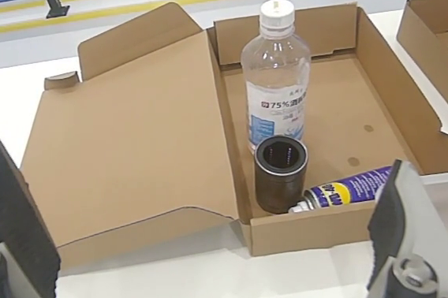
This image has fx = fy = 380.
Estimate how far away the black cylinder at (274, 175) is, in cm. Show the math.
Real span ≈ 4.7 cm
Edge pixels: (254, 175), (305, 175)
Span in pixels = 305 - 254 = 51 px
Depth = focal length × real span / span in pixels = 380 × 4.7 / 51 = 35.0 cm
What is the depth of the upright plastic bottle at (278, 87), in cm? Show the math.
Real span ≈ 13.5 cm
Edge pixels: (270, 0), (283, 135)
Span in pixels = √((283 - 270)² + (135 - 0)²) = 136 px
Depth = focal length × real span / span in pixels = 380 × 13.5 / 136 = 37.7 cm
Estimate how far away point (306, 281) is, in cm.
35.2
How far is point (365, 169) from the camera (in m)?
0.420
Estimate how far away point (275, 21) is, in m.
0.322
